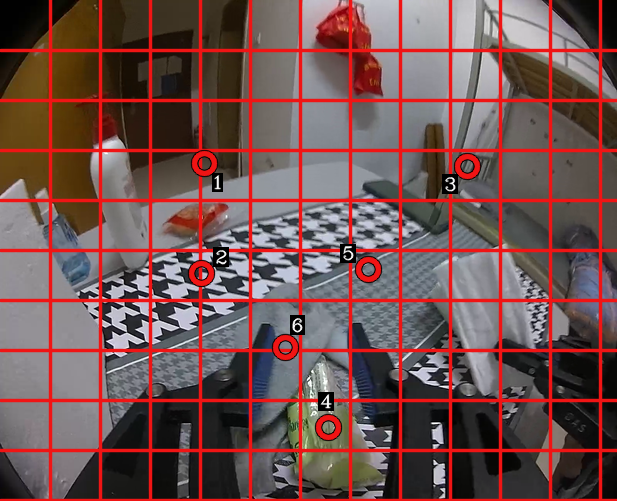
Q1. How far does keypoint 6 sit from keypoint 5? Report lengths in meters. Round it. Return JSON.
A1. {"result_m": 0.15}

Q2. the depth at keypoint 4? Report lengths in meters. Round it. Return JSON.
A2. {"result_m": 0.10}

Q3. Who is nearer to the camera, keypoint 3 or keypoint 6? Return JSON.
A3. {"result": "keypoint 6"}

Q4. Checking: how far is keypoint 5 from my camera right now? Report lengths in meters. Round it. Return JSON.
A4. {"result_m": 0.25}

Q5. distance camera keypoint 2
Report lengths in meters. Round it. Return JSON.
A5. {"result_m": 0.23}

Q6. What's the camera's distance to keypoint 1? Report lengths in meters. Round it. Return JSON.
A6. {"result_m": 2.65}

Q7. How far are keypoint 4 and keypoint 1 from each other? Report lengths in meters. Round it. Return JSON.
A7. {"result_m": 3.24}

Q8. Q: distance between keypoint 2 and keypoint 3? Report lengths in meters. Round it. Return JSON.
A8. {"result_m": 1.65}

